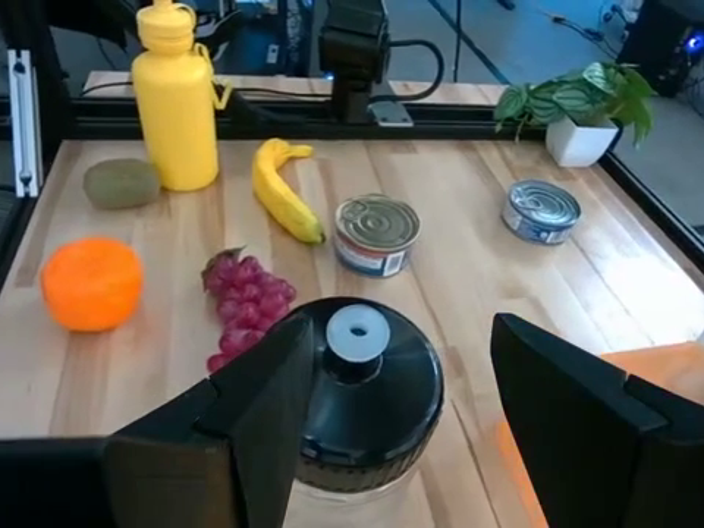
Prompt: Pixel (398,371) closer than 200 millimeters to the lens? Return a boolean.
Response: True

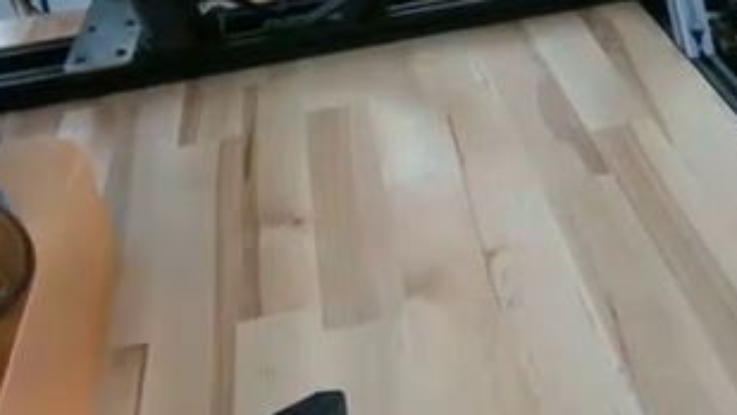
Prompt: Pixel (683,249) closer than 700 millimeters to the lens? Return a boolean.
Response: True

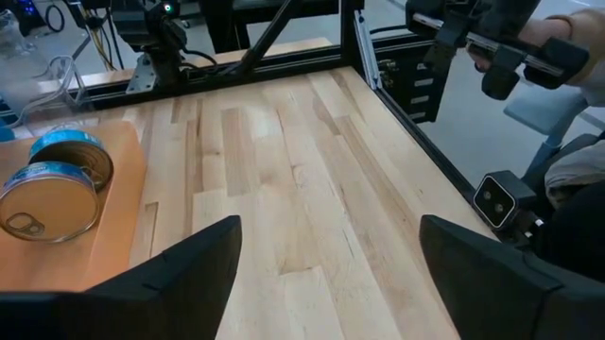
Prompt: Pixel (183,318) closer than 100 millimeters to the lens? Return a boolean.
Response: True

